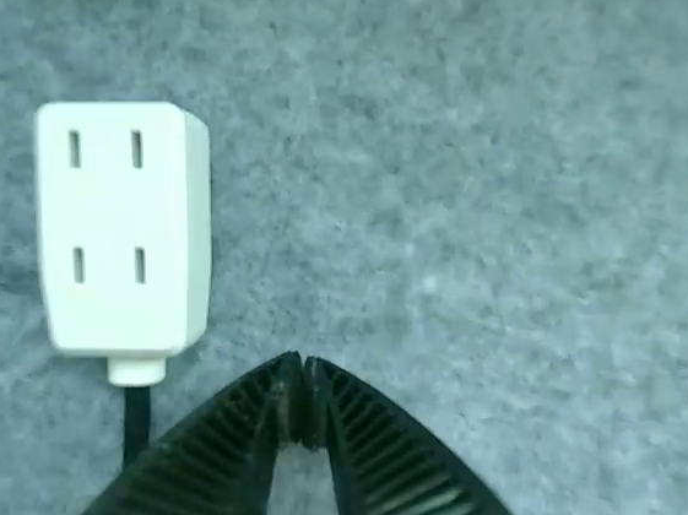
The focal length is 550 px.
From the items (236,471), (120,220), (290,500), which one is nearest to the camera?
(236,471)

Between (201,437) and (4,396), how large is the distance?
2.56 inches

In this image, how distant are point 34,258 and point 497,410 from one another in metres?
0.115

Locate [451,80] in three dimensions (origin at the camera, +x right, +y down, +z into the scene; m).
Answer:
(0.026, -0.042, 0.133)

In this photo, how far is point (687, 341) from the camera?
5.30 inches

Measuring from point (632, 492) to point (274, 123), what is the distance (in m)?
0.125

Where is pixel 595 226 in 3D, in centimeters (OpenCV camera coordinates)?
(6.0, -0.8, 13.4)

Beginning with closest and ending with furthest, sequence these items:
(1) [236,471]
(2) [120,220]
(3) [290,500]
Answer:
(1) [236,471], (2) [120,220], (3) [290,500]

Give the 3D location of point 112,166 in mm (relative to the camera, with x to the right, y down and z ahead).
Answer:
(-46, -18, 111)

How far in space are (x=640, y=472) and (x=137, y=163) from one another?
137 millimetres

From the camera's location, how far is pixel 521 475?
133 millimetres

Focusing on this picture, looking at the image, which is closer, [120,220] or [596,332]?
[120,220]

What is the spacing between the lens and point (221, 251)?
0.430ft

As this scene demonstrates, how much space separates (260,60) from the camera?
0.131 meters

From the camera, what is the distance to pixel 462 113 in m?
0.133

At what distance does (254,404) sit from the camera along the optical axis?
10.8cm

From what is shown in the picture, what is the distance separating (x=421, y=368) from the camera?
0.132 meters

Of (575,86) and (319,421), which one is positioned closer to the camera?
(319,421)

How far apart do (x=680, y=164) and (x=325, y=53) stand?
0.089m

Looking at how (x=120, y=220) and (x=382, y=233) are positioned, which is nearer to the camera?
(x=120, y=220)

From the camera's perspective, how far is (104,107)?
111 millimetres

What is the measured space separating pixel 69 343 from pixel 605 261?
12.2 centimetres

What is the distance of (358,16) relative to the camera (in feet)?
0.433
